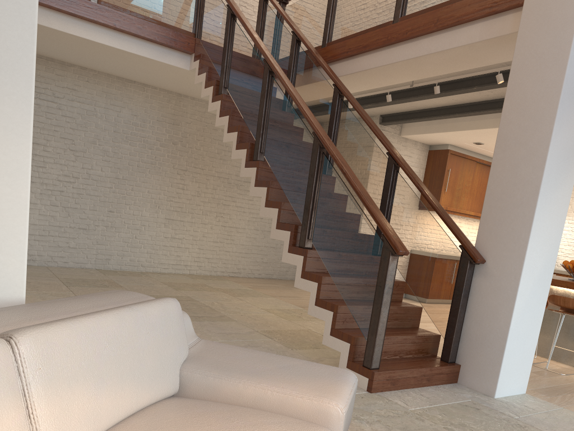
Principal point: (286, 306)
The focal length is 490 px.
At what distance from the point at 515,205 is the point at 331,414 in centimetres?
268

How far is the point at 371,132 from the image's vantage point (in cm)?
819

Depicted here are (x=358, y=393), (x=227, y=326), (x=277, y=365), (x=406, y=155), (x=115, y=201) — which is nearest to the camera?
(x=277, y=365)

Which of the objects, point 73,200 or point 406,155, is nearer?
point 73,200

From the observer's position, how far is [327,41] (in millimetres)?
5938

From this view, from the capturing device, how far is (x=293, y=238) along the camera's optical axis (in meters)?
4.37

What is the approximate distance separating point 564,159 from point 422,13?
218 centimetres

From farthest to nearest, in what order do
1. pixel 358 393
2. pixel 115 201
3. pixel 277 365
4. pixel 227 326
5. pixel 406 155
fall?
pixel 406 155
pixel 115 201
pixel 227 326
pixel 358 393
pixel 277 365

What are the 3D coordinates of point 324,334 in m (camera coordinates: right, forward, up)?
(0.31, 3.98, -0.23)

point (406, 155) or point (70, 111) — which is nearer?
point (70, 111)

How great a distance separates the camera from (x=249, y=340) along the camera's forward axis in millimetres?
4538

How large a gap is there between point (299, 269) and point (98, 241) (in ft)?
14.7

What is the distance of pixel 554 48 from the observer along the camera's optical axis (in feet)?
11.4

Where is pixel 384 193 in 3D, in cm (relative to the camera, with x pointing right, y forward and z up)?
(94, 469, 109)

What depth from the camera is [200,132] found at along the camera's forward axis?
26.4 ft

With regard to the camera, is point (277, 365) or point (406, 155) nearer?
point (277, 365)

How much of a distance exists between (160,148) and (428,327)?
4.93 meters

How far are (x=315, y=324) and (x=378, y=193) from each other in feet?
5.53

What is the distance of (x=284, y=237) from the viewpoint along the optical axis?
4479mm

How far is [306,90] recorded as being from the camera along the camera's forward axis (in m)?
5.81

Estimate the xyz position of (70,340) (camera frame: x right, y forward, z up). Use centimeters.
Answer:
(-64, 144, -10)

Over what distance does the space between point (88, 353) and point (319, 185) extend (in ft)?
9.89

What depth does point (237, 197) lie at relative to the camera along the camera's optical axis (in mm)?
8649
